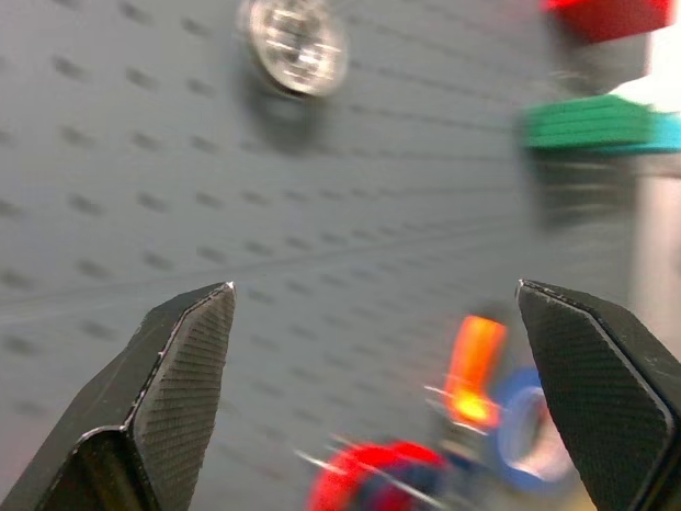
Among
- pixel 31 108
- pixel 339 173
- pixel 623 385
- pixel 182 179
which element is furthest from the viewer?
pixel 339 173

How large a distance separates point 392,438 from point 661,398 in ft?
0.929

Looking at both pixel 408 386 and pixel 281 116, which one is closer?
pixel 281 116

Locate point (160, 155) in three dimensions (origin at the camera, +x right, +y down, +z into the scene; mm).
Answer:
(-80, -45, 191)

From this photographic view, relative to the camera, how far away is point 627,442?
6.5 cm

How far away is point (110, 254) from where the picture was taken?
0.597 ft

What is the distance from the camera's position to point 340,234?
0.266 m

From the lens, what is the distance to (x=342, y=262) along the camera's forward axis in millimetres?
270

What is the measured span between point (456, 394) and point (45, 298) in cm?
30.7

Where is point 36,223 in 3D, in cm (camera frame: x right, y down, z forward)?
(-11.7, -1.3, 16.4)

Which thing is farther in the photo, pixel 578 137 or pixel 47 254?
pixel 578 137

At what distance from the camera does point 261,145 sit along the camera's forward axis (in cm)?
22.3

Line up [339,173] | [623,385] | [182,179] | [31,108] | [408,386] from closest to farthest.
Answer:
[623,385] < [31,108] < [182,179] < [339,173] < [408,386]

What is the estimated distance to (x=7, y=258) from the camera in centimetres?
15.9

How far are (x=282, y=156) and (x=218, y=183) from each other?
40 mm

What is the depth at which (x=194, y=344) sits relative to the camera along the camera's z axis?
79mm

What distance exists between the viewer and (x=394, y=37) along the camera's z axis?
0.909 feet

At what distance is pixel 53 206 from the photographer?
167mm

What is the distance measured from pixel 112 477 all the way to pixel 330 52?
0.219m

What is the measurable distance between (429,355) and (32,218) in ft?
0.897

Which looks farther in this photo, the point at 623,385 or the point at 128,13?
the point at 128,13

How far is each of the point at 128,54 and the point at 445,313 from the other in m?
0.275

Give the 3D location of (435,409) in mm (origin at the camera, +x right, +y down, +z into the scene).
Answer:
(77, 125, 349)
